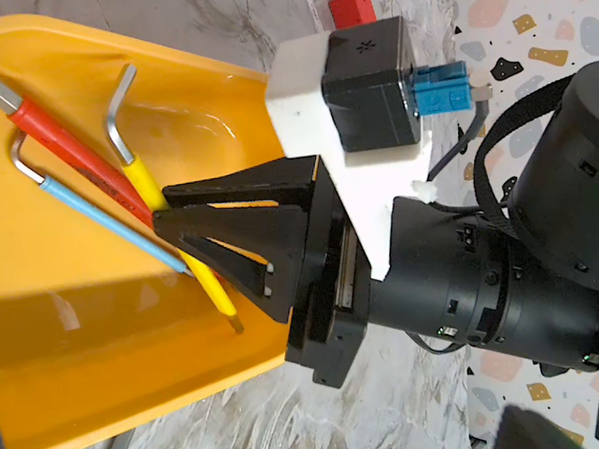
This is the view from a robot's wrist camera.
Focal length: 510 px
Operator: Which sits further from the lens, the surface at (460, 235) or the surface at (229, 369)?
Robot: the surface at (229, 369)
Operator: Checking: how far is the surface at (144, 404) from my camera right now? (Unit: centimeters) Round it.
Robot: ~24cm
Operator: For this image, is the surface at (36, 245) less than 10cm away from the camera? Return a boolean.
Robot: false
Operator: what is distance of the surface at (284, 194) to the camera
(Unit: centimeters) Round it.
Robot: ~23cm
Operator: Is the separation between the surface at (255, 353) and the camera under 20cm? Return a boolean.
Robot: false
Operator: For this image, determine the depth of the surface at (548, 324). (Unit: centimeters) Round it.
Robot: ~22cm
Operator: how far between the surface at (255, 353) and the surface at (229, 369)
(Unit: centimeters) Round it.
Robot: ~3cm
